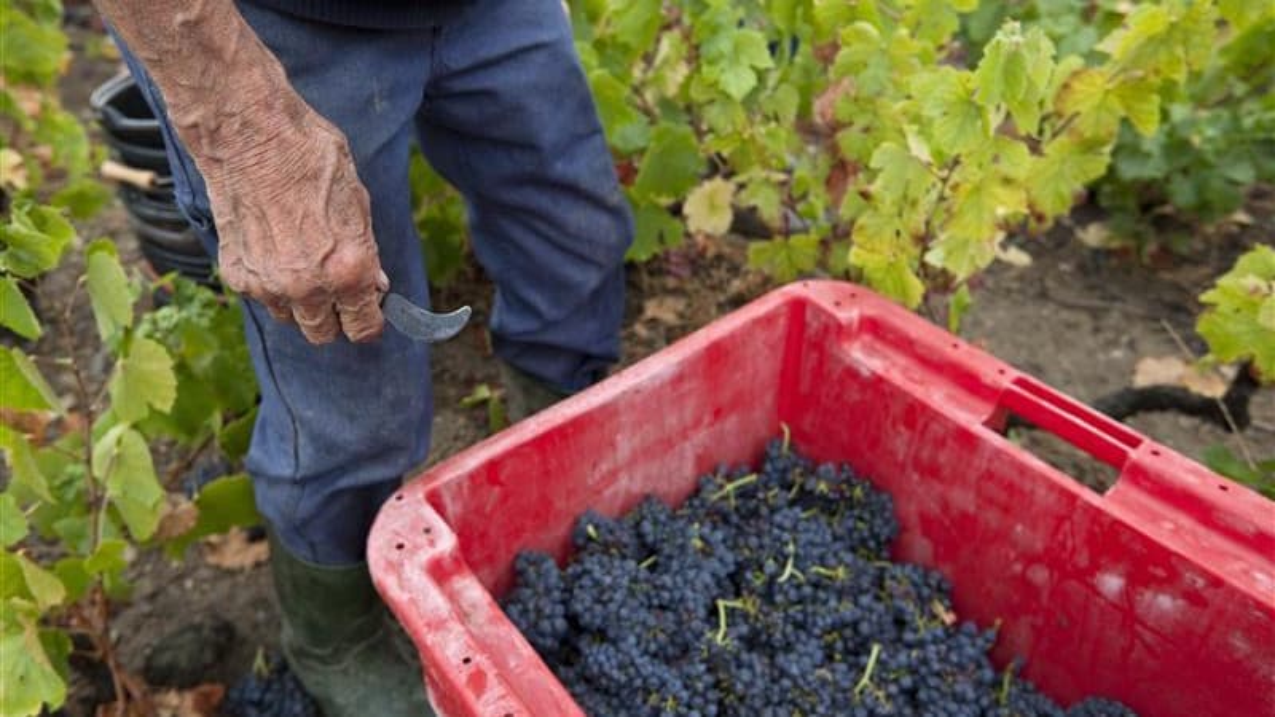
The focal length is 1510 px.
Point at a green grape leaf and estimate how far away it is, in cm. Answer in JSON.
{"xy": [1016, 74], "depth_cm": 116.9}
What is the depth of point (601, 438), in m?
1.227
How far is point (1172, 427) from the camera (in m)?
1.703
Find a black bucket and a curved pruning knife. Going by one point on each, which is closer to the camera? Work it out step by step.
Black bucket: at (156, 198), depth ≈ 175.4 cm
Curved pruning knife: at (423, 319), depth ≈ 104.2 cm
Comparison: 104.2 < 175.4
Closer to the camera: curved pruning knife
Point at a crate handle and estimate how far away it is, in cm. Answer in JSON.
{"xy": [1070, 421], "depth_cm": 115.8}
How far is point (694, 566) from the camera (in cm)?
125.0
